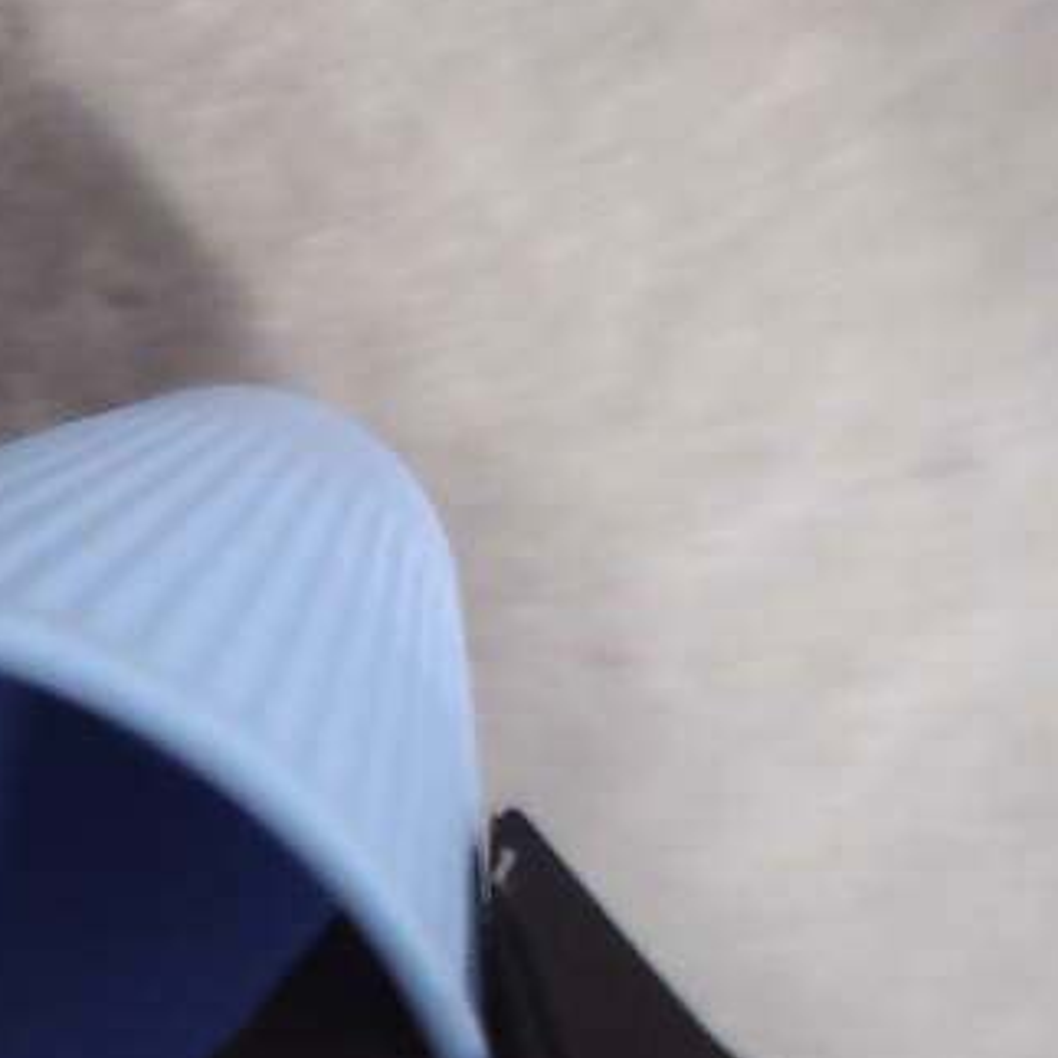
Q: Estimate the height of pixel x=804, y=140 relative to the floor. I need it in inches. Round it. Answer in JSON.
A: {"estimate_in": 0}
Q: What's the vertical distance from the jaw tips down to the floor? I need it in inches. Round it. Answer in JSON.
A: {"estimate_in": 5}
